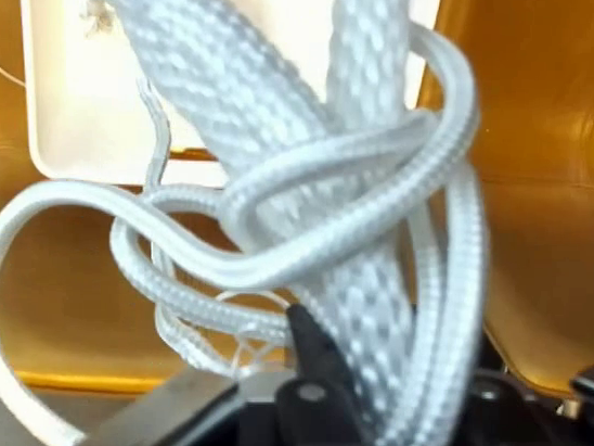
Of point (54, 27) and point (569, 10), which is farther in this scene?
point (569, 10)

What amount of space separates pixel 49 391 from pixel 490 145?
0.51 m

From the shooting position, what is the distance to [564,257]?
78.6 centimetres

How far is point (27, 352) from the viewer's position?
571 mm

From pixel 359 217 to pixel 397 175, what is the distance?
0.01 m

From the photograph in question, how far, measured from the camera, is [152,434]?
0.367ft

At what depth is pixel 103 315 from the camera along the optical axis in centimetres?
61.7

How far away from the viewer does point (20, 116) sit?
75.1 cm

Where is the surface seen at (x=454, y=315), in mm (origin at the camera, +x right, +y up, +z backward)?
(28, -17, -143)

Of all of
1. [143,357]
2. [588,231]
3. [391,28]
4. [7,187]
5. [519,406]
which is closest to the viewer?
[519,406]

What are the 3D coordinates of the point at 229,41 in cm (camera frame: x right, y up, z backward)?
(-1.3, 3.4, -15.3)

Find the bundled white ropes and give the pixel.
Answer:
(271, 118)

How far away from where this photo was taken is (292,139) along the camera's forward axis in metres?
0.15

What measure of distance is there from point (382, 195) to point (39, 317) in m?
0.51

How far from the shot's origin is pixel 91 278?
0.65 m

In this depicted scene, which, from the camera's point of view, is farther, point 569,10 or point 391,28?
point 569,10

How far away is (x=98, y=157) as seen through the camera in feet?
2.09

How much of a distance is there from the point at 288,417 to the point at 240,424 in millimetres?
11
